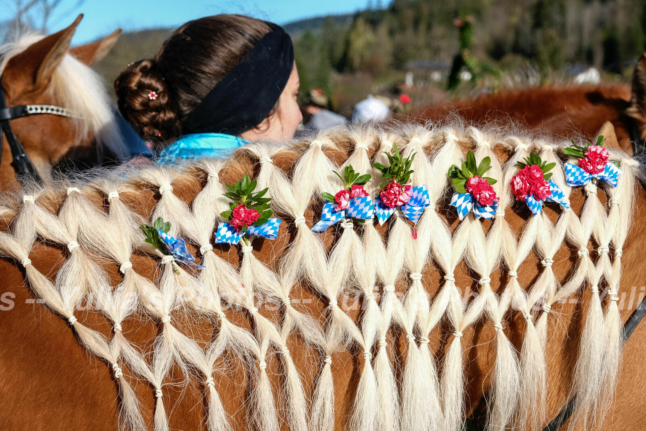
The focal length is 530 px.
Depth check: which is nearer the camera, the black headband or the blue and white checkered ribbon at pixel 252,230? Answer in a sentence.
From the camera's viewpoint, the closer of the black headband and the blue and white checkered ribbon at pixel 252,230 is the blue and white checkered ribbon.
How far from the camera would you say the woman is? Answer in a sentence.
The estimated depth of the woman from the camera is 32.1 in.
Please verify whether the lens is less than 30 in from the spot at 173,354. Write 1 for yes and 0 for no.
1
